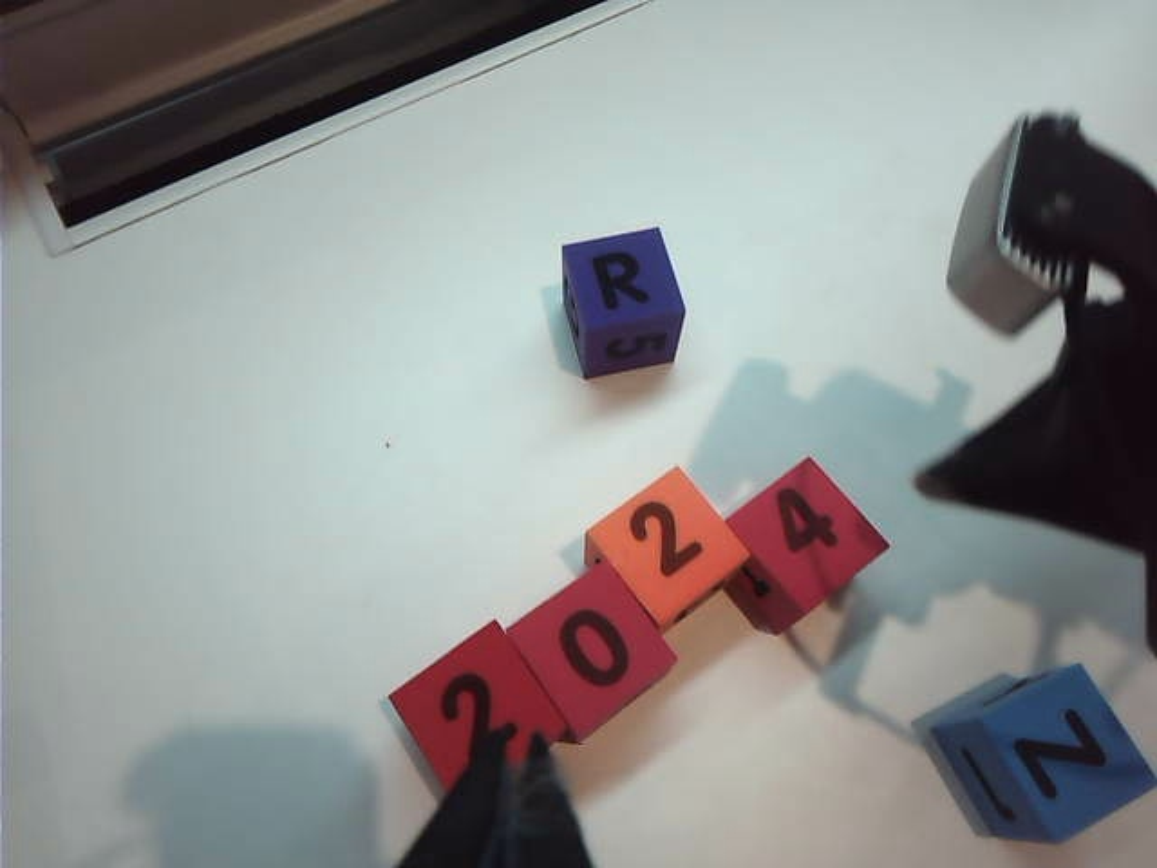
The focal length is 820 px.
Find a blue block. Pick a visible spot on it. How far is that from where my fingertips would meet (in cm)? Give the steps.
Where the fingertips would meet: pixel (513, 765), depth ≈ 9.5 cm
Blue block: pixel (1042, 758), depth ≈ 31.7 cm
Ahead = object depth − fingertip depth = 31.7 − 9.5 = 22.2 cm
Right of the fingertips ≈ 18.2 cm
Down from the fingertips ≈ 8.6 cm
Straight-line distance = √(ahead² + right² + down²) = √(22.2² + 18.2² + 8.6²) = 30.0 cm
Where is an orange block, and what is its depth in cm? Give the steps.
Pixel: (664, 541)
Edge pixels: (626, 504), (702, 599)
Size in pixels = √((702 − 626)² + (599 − 504)²) = 122 px
True size ≈ 5.1 cm
Depth = focal length × true size / size in pixels = 820 × 5.1 / 122 = 34.3 cm
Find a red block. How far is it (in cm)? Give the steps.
Pixel: (479, 688)
Edge pixels: (419, 747), (532, 675)
Size in pixels = √((532 − 419)² + (747 − 675)²) = 134 px
True size ≈ 5.0 cm
Depth = focal length × true size / size in pixels = 820 × 5.0 / 134 = 30.6 cm
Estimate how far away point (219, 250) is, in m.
0.457
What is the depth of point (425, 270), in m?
0.456
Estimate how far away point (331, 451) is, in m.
0.413
